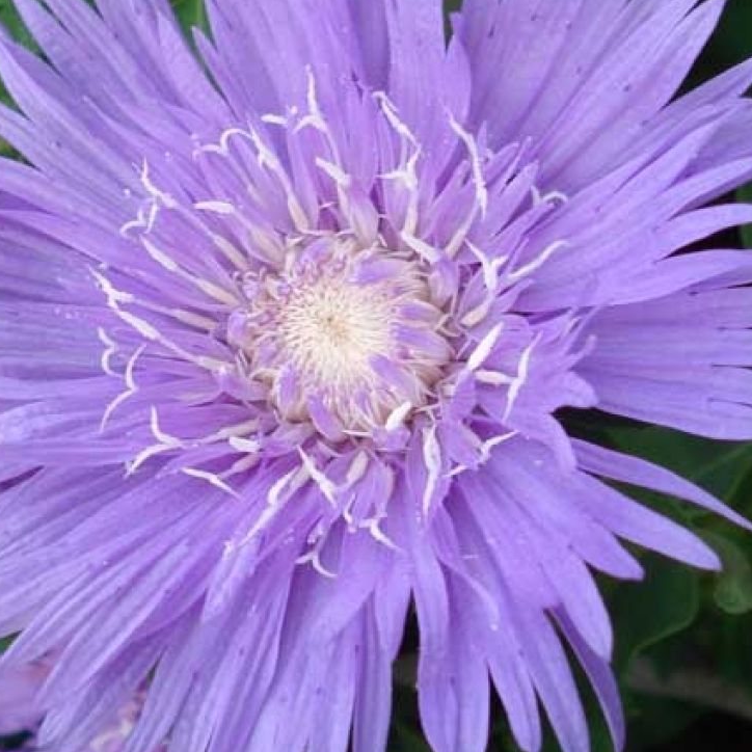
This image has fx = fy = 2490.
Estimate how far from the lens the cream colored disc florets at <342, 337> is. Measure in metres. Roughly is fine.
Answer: ~0.20 metres
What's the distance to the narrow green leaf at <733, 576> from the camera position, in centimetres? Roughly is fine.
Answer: ~20 centimetres
